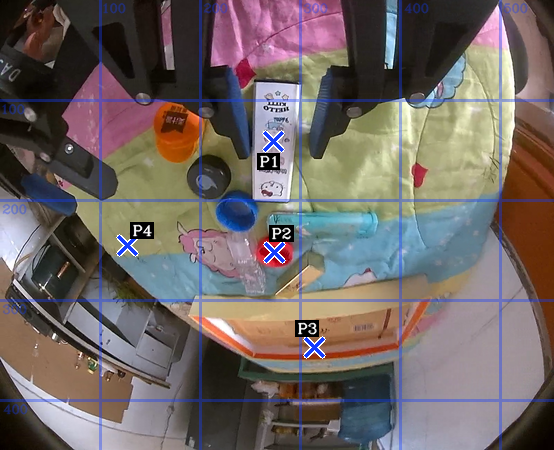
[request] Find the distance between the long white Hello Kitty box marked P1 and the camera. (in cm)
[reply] 11.7 centimetres
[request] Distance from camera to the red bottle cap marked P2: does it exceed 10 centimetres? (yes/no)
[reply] Yes
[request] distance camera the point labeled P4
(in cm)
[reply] 22.0 centimetres
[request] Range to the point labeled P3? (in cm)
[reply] 35.2 centimetres
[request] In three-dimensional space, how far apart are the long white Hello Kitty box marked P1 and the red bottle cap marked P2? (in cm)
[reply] 10.1 centimetres
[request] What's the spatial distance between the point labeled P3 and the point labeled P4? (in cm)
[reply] 37.5 centimetres
